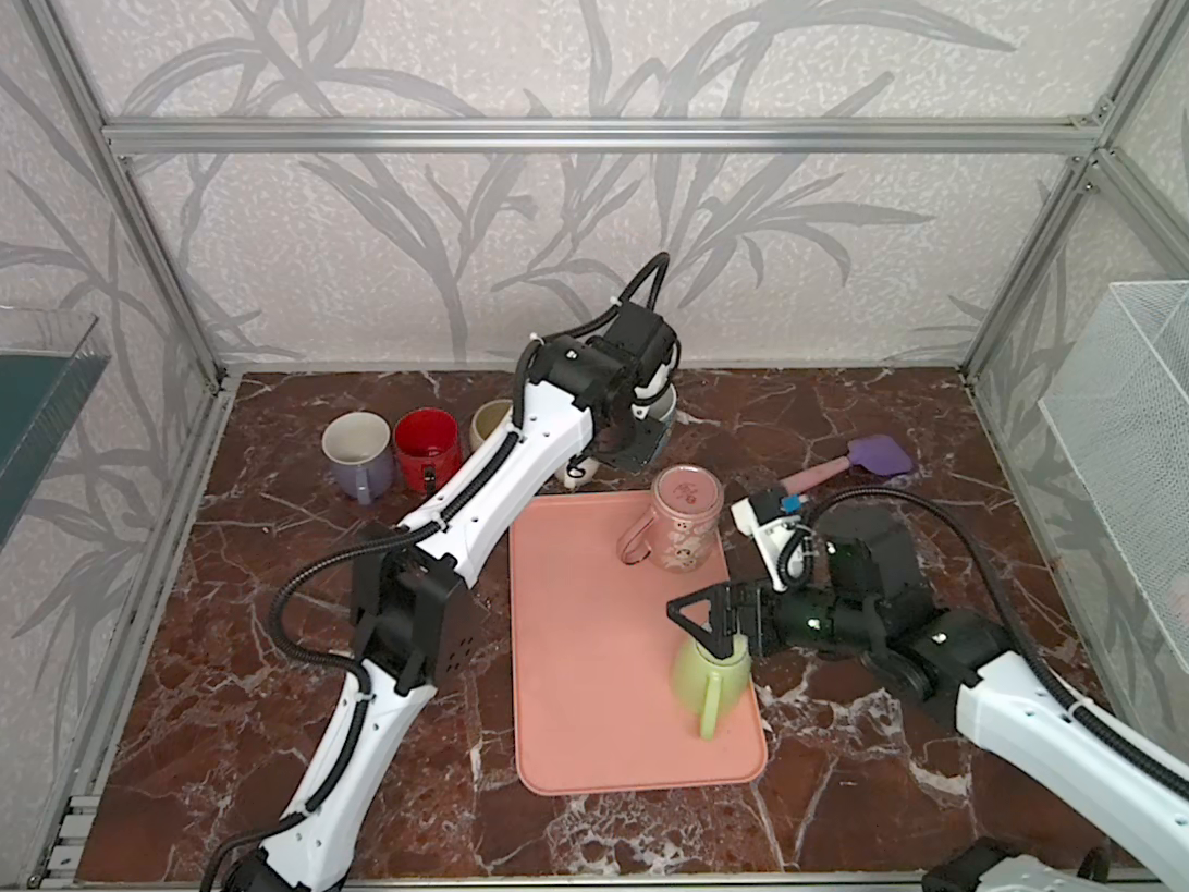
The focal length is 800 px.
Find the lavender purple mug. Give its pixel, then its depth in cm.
(357, 443), 106.1 cm
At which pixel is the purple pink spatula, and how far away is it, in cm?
(881, 454), 114.0 cm
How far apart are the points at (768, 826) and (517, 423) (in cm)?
50.7
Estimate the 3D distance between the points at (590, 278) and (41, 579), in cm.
78.4
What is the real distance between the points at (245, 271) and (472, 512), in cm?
71.5
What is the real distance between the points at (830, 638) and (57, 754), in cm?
85.2
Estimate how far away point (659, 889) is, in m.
0.789
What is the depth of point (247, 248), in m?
1.113
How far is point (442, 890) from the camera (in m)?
0.799
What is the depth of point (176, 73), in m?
0.929
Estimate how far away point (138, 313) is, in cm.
109.1
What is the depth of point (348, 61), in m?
0.919
